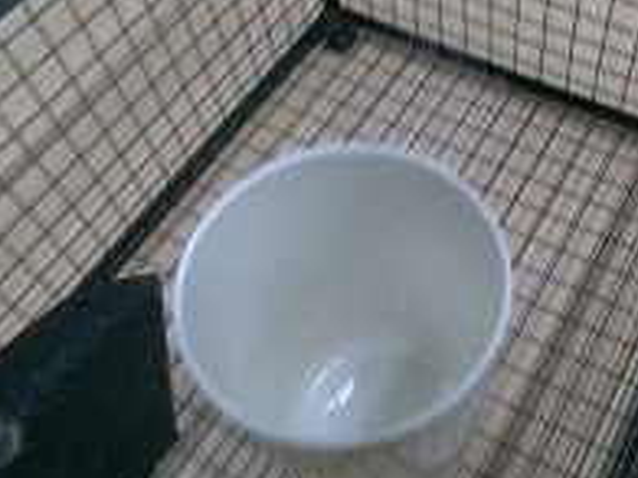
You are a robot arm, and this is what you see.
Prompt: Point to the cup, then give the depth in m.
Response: x=341, y=315, 0.240 m

